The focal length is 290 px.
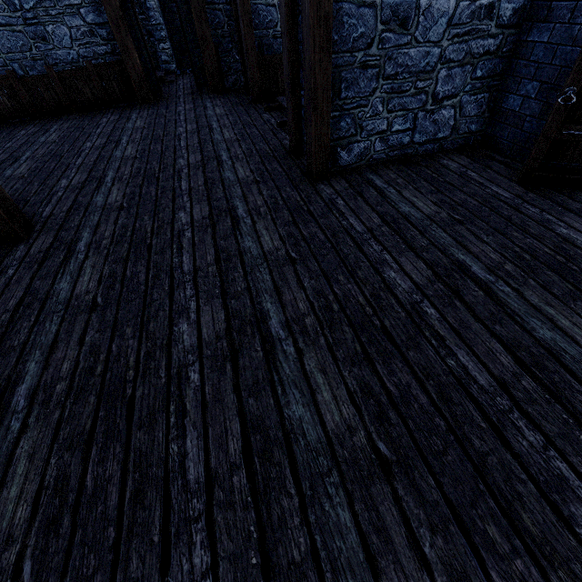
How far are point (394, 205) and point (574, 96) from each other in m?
2.07

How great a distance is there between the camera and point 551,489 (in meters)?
1.58

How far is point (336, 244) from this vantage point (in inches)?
127

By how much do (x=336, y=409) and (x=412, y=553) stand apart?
0.78 metres

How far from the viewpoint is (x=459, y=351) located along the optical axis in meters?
2.20

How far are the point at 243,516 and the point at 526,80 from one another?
582 cm

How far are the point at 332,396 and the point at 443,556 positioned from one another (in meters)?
0.95

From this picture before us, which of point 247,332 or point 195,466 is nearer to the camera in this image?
point 195,466

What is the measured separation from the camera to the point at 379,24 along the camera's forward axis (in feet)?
11.2

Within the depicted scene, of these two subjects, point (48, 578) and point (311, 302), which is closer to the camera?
point (48, 578)

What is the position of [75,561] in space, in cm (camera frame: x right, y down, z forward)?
(-112, 141, 151)

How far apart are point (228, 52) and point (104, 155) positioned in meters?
5.44

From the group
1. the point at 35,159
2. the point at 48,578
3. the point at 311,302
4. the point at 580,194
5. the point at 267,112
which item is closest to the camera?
the point at 48,578

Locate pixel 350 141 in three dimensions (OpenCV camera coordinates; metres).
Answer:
(0.88, -2.20, 4.28)

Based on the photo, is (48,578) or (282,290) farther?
(282,290)

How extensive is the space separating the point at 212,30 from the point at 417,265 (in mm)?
9430

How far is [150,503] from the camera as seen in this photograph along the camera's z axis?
1.67 m

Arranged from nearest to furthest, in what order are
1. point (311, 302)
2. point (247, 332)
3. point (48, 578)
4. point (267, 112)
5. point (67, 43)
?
point (48, 578) → point (247, 332) → point (311, 302) → point (267, 112) → point (67, 43)

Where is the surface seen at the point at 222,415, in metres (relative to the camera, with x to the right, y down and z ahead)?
(-0.47, 0.85, 1.99)

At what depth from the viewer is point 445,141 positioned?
4688 mm

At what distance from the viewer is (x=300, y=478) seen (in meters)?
1.70

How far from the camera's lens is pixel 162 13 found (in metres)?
11.4

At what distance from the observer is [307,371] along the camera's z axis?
217 centimetres
